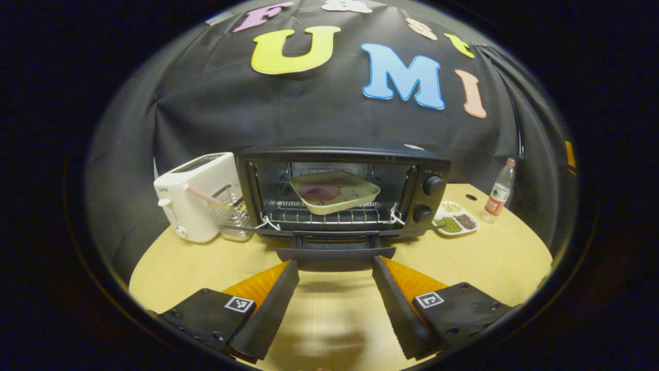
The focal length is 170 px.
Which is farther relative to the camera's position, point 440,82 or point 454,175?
point 454,175

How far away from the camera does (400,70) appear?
1.436 feet

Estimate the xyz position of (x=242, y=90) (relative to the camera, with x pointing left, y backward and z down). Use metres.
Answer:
(0.321, -0.436, -0.404)

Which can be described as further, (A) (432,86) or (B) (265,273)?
(A) (432,86)

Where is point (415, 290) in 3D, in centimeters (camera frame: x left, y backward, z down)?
(-5.4, -7.5, 7.4)

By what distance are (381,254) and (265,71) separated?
0.664 metres

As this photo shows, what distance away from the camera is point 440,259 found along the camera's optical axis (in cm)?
24.1

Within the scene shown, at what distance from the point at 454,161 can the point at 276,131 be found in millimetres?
793

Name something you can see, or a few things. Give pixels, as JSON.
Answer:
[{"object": "divided dish", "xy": [457, 218]}, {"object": "black electric oven", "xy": [342, 194]}]

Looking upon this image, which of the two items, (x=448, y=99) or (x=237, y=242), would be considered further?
(x=448, y=99)

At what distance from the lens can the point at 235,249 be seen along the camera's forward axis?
11.02 inches

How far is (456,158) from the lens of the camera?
1.991 feet

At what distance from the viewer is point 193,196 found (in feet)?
0.822

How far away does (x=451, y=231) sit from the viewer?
308 millimetres

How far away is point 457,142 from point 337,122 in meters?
0.572

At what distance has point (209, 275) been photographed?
0.198 meters

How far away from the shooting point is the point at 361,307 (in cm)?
17.5

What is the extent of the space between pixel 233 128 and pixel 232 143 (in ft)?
0.228
